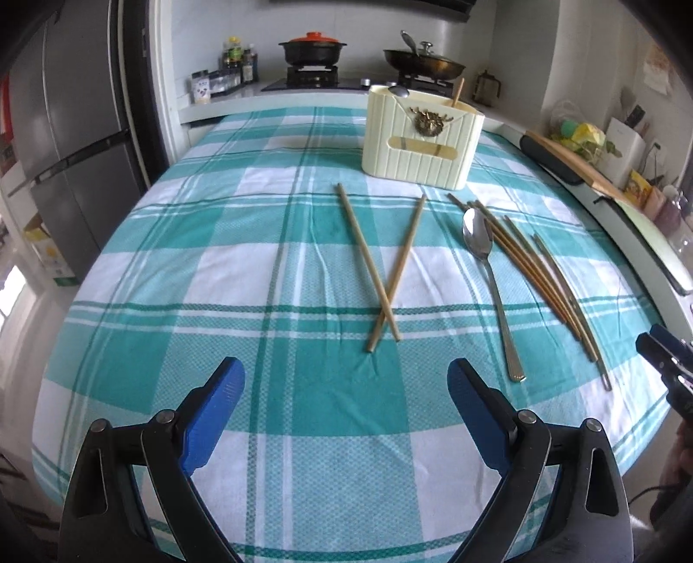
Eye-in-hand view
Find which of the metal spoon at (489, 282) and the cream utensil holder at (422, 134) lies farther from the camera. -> the cream utensil holder
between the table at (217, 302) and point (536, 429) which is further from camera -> the table at (217, 302)
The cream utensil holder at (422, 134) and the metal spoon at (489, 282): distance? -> 0.209 m
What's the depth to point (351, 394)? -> 0.164 m
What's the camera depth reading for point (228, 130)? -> 0.523 m
